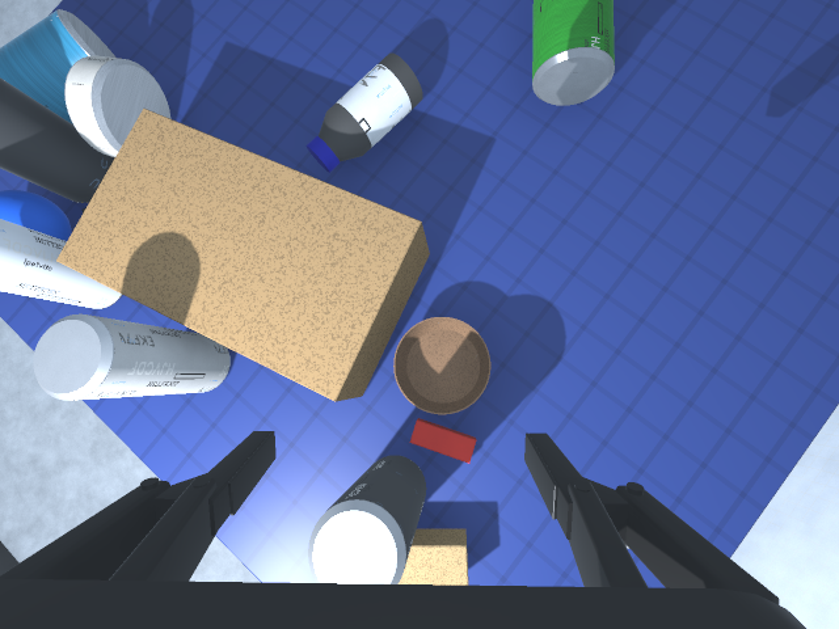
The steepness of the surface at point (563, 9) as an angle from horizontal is 27°.
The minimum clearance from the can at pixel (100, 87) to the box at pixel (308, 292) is 3.6 cm.
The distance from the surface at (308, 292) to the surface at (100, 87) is 26.0 cm.
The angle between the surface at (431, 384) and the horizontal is 0°.
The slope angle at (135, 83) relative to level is 90°.
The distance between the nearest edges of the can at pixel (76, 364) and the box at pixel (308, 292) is 1.0 cm.
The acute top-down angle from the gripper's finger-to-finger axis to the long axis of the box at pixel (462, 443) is 17°.
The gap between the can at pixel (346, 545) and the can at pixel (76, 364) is 15.6 cm.
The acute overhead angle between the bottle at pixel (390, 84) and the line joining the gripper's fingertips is 44°.
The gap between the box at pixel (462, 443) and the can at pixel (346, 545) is 1.4 cm.
